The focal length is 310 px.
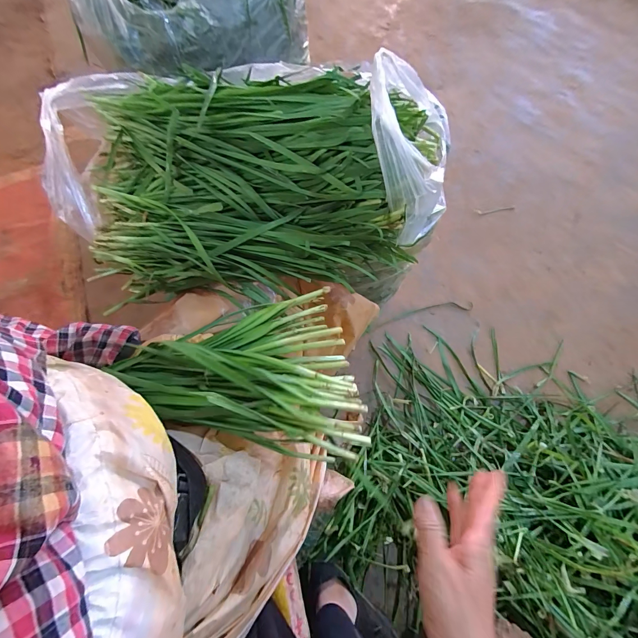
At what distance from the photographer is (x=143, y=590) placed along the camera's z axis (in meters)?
0.206

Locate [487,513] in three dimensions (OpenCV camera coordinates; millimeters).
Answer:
(149, 173, 280)

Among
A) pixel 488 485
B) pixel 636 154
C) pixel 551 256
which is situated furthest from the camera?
pixel 636 154

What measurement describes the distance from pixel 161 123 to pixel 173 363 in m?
0.359

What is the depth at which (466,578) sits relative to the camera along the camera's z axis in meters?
0.240

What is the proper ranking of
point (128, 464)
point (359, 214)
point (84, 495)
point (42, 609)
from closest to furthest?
point (42, 609) → point (84, 495) → point (128, 464) → point (359, 214)

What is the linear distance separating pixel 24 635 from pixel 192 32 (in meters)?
0.917

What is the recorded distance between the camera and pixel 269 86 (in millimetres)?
478

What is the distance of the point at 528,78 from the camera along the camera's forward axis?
1305 mm

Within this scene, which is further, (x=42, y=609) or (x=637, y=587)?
(x=637, y=587)

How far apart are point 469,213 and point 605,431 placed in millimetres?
676

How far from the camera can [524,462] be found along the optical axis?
2.186ft

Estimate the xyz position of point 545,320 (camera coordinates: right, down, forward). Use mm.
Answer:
(603, 5, 837)

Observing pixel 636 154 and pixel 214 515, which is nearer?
pixel 214 515

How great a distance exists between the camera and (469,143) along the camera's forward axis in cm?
112.8

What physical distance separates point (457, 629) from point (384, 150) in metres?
0.448

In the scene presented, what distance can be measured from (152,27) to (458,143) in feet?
3.223

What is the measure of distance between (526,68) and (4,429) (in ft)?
6.322

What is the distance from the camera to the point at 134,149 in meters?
0.485

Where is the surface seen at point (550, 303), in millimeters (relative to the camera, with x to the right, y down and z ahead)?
(637, -41, 865)

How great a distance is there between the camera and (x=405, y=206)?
1.328ft

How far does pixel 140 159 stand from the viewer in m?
0.503

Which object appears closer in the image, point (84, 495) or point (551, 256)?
point (84, 495)
